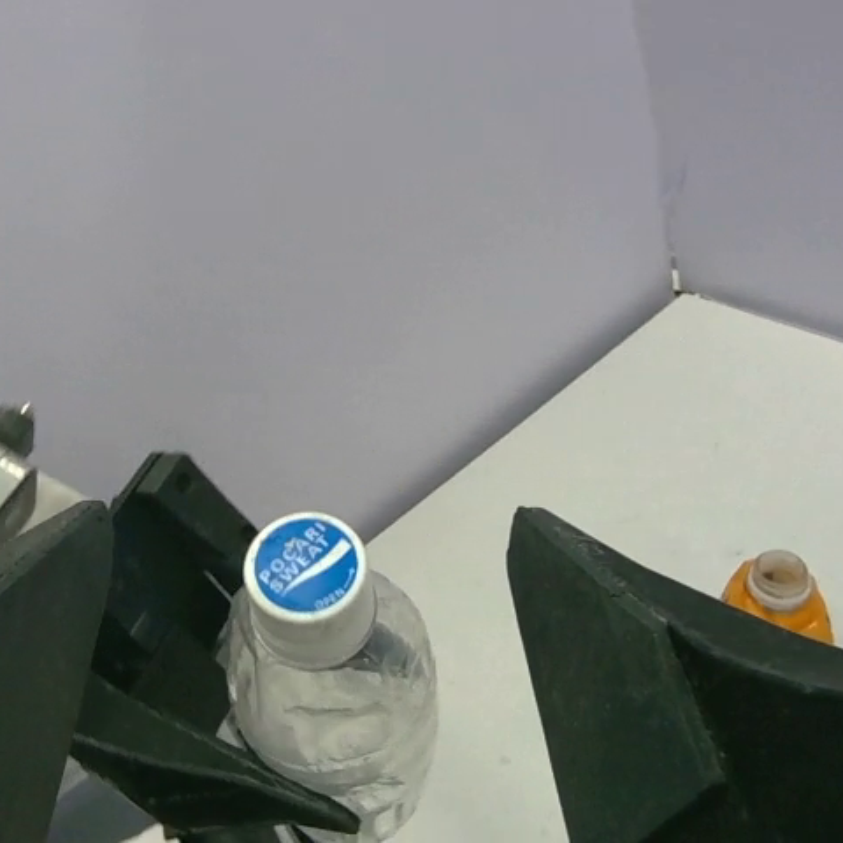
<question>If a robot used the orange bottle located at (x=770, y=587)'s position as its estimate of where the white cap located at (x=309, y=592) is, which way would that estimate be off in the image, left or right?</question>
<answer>right</answer>
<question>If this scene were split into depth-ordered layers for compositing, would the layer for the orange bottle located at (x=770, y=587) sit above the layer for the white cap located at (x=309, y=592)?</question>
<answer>no</answer>
